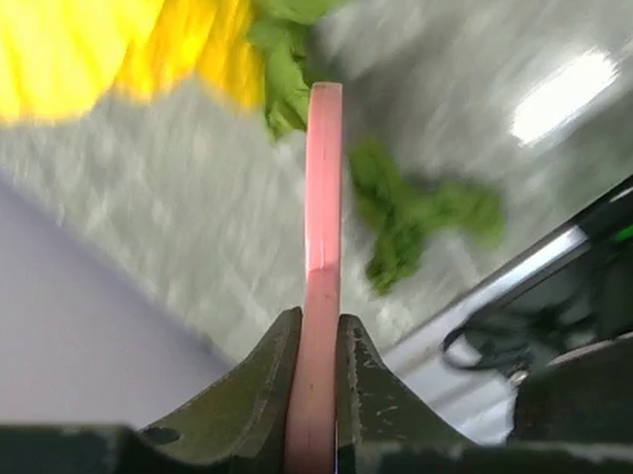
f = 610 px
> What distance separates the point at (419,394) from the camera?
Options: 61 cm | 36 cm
36 cm
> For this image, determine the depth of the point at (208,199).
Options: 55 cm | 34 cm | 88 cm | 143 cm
34 cm
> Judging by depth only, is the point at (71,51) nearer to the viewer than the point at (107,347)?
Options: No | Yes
Yes
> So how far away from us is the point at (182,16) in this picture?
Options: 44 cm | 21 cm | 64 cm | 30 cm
21 cm
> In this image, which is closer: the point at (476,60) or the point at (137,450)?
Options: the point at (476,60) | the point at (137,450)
the point at (137,450)
